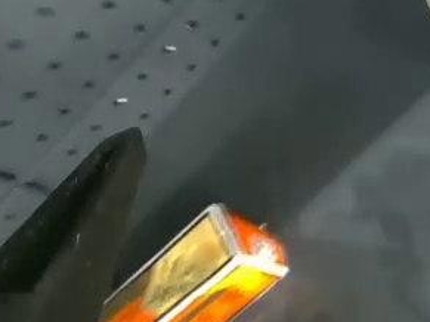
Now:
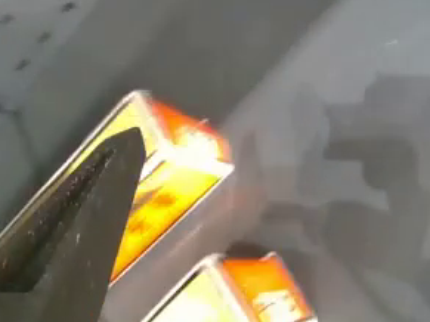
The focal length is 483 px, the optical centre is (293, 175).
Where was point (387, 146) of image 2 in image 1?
[425, 261]
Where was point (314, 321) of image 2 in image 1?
out of view
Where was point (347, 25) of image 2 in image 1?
[390, 153]
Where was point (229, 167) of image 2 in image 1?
[285, 269]
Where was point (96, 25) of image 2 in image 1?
[166, 133]
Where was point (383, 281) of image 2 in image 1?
out of view
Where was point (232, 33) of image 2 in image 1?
[288, 149]
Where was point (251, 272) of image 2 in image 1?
out of view
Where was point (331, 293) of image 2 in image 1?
out of view
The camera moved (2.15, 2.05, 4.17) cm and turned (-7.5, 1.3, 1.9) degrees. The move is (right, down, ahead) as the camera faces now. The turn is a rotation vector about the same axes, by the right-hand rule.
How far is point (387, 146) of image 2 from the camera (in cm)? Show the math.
In image 1: (425, 261)
Lens distortion: small
Corrected for the turn = (425, 261) rotated by (7.5, -1.3, -1.9) degrees = (413, 192)
Shift in y = 192 - 146 = 46 px
Pixels from centre = 192 - 175 = 17 px
Depth = (focal length · move down - pixels from centre · move ahead) / shift = (483 · 2.05 - 17 · 4.17) / 46 = (990.15 - 70.89) / 46 = 919.26 / 46 = 20.0 cm
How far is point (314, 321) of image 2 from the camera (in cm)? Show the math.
In image 1: out of view, so can't triangulate
Estimated depth ≈ 19.6 cm
